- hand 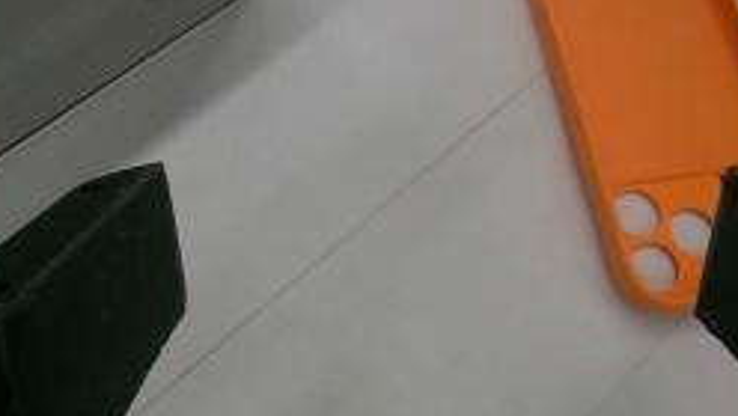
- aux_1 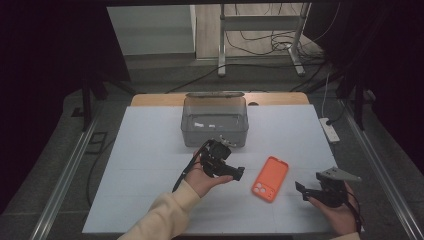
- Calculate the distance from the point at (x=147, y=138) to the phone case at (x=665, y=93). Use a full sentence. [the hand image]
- The estimated distance from the phone case at (x=665, y=93) to the point at (x=147, y=138) is 18.0 cm.
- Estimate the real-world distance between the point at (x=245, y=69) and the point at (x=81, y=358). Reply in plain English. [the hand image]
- Straight-line distance, the point at (x=245, y=69) to the point at (x=81, y=358): 16.2 cm.
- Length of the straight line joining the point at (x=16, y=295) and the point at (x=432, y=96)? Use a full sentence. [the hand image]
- The 3D distance between the point at (x=16, y=295) and the point at (x=432, y=96) comes to 17.7 cm.
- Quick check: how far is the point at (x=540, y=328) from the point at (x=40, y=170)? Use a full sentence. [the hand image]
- The distance from the point at (x=540, y=328) to the point at (x=40, y=170) is 16.5 cm.
